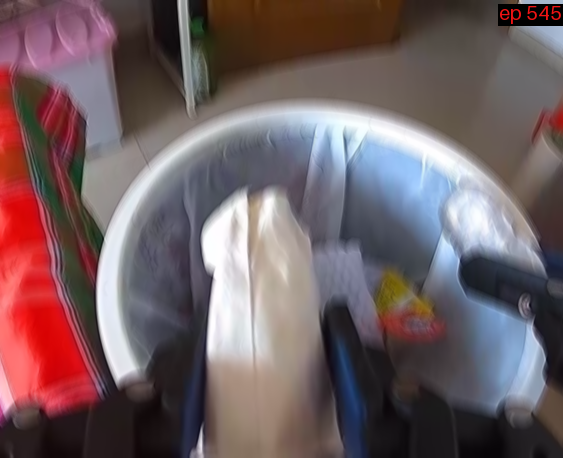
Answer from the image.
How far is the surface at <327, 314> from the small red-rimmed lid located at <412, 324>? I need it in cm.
15.3 cm.
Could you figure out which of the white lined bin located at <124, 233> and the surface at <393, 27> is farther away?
The surface at <393, 27>.
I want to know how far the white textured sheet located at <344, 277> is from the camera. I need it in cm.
25.5 cm.
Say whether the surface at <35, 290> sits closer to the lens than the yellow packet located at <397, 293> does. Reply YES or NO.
YES.
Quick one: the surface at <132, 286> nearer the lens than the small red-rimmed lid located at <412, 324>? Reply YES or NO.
YES.
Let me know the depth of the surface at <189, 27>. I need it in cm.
86.2 cm.
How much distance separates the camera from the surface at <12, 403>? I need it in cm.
12.3 cm.
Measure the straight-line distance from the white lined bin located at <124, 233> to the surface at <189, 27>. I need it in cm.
86.3 cm.
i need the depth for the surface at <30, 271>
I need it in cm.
16.4 cm.
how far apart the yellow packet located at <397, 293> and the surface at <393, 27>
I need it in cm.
139.6 cm.
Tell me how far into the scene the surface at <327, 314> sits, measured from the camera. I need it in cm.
10.9 cm.
